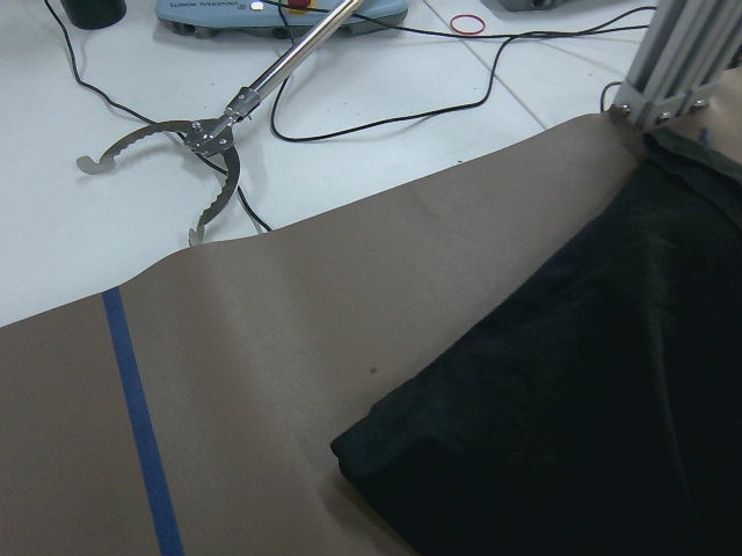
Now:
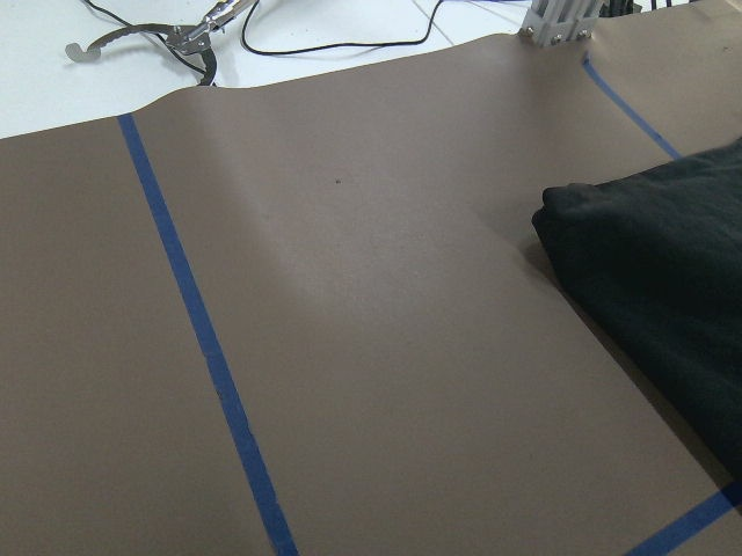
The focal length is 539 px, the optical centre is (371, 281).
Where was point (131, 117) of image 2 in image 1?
[118, 292]
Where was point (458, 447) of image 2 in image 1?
out of view
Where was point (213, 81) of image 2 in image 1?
[238, 186]
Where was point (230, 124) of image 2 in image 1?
[237, 293]
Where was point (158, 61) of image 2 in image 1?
[178, 164]
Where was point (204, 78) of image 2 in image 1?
[227, 184]
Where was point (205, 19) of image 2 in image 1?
[228, 110]
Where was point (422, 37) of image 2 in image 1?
[482, 96]
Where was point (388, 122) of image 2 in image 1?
[441, 269]
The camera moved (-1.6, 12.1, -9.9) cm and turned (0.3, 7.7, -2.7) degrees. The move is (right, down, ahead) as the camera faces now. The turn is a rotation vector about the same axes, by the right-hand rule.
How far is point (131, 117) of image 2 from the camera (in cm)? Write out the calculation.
In image 1: (118, 292)
Lens distortion: small
Without the rotation = (118, 292) rotated by (-0.3, -7.7, 2.7) degrees = (23, 281)
Parallax in y = 281 - 117 = 164 px
Pixels from centre = 281 - 281 = 0 px
Depth = (focal length * move down - pixels from centre * move ahead) / parallax = (539 * 12.1 - 0 * (-9.9)) / 164 = (6521.9 - 0) / 164 = 6521.9 / 164 = 39.8 cm
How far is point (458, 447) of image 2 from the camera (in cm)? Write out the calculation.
In image 1: out of view, so can't triangulate
Estimated depth: about 28.6 cm
